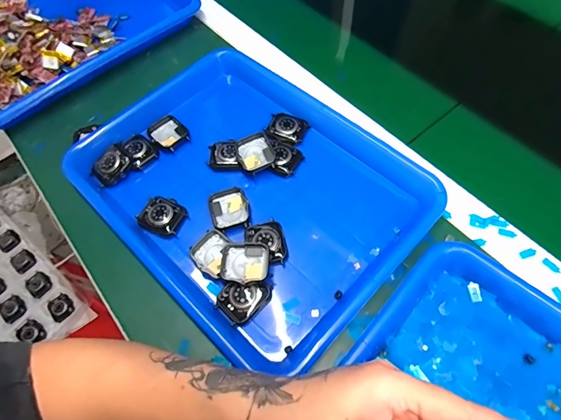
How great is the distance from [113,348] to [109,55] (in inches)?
14.32

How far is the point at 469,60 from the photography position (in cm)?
100.7

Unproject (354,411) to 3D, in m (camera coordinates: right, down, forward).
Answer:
(0.039, 0.105, 0.192)

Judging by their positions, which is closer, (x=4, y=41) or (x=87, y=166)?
(x=87, y=166)

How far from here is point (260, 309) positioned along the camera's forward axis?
32.8 centimetres

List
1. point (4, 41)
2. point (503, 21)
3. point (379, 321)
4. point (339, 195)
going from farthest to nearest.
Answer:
point (503, 21) → point (4, 41) → point (339, 195) → point (379, 321)

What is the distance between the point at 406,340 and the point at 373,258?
0.249 feet

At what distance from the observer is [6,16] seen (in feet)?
1.608

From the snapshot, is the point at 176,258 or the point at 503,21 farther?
the point at 503,21

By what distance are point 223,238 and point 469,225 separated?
0.239 m

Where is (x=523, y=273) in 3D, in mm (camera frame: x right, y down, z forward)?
(220, 57, 334)

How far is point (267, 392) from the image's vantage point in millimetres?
220

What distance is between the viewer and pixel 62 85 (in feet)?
1.472

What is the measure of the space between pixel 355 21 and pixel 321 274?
0.820 m

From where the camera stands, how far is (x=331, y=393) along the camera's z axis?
0.655 ft

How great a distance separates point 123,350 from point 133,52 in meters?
0.388

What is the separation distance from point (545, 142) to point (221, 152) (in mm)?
968

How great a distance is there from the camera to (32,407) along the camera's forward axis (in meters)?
0.267

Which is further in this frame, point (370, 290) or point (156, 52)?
point (156, 52)

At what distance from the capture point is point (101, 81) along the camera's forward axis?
1.591ft

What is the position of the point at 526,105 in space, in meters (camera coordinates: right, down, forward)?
(0.657, -0.280, 0.988)

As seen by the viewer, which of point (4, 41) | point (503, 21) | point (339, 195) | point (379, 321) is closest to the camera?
point (379, 321)

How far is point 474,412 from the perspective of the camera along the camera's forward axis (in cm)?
18.9
